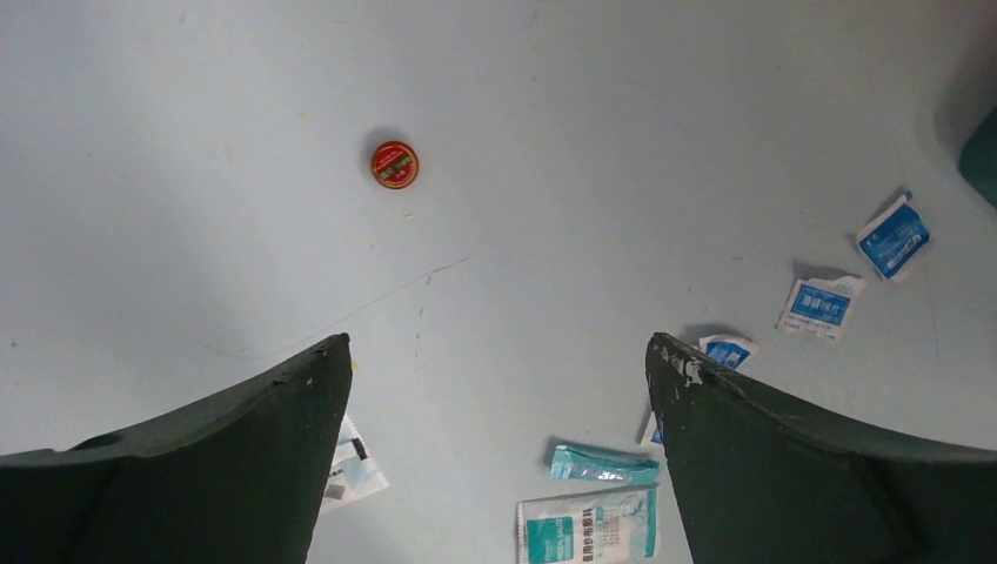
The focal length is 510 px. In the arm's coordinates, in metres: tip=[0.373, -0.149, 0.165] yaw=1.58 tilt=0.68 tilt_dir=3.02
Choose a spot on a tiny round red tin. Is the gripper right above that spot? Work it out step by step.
Tiny round red tin: pixel (393, 161)
Spot straight below the gripper: (472, 264)
Offset right in the image ≈ -0.042 m
Offset up in the image ≈ 0.059 m
Image right, in the arm's axes = (cos(yaw), sin(yaw)) = (cos(1.58), sin(1.58)) = (-0.009, 1.000)
Image up, in the arm's axes = (-sin(yaw), cos(yaw)) = (-1.000, -0.009)
Move = offset right × image right + offset up × image up = -0.042 × (-0.009, 1.000) + 0.059 × (-1.000, -0.009) = (-0.059, -0.043) m
New position = tip + move = (0.373, -0.149) + (-0.059, -0.043) = (0.314, -0.192) m
Length of the move = √((-0.059)² + (-0.043)²) = 0.073 m
Lined up (within 0.02 m)? 0.073 ≥ 0.02, so no
